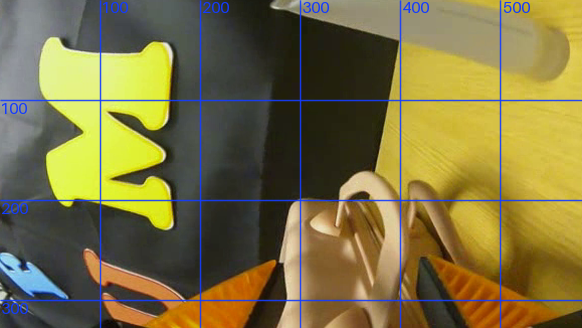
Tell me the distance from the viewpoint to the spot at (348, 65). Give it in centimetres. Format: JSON {"answer_cm": 43.8}
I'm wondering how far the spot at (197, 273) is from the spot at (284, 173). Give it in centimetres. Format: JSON {"answer_cm": 30.1}
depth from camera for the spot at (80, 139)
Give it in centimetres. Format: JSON {"answer_cm": 49.9}
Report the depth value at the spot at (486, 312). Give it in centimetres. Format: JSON {"answer_cm": 8.4}
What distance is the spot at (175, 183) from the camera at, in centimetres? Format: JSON {"answer_cm": 50.7}
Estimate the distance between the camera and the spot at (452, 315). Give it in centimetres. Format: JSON {"answer_cm": 8.8}
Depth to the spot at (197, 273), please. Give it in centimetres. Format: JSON {"answer_cm": 58.0}
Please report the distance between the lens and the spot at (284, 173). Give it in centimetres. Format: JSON {"answer_cm": 49.9}
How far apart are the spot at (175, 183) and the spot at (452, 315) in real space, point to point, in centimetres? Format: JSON {"answer_cm": 48.6}
